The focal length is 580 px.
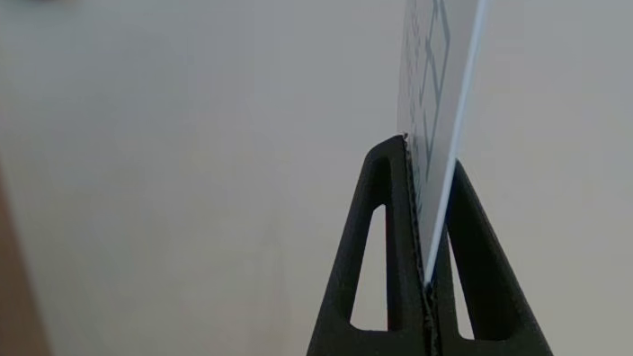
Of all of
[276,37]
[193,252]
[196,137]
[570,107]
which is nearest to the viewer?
[570,107]

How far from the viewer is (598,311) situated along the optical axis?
1.220ft

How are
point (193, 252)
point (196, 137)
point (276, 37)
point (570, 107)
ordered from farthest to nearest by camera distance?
point (193, 252)
point (196, 137)
point (276, 37)
point (570, 107)

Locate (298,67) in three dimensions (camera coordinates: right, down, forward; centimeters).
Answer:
(-1.1, -6.9, 36.9)

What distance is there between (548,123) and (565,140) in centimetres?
1.4

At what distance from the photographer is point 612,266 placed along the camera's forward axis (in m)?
0.35

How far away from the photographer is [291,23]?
35.3 centimetres

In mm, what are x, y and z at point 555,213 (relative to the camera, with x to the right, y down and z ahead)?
(147, 22, 347)

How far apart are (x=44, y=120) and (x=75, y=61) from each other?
0.08m

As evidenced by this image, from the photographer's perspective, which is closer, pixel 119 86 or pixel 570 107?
pixel 570 107

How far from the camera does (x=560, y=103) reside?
0.31 meters

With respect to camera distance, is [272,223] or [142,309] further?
[142,309]

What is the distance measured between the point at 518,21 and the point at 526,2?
0.41 inches

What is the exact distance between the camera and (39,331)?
88.9 cm

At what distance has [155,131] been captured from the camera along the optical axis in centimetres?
45.4

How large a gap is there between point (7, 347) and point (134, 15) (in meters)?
0.79

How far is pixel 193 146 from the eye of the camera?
1.463ft

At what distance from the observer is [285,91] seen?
0.38 m

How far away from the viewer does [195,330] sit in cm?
58.5

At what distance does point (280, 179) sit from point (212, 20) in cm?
12.1

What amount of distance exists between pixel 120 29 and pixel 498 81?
0.855 feet

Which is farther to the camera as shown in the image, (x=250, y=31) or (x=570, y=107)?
(x=250, y=31)

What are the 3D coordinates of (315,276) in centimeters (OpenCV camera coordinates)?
(-0.1, 8.0, 47.1)
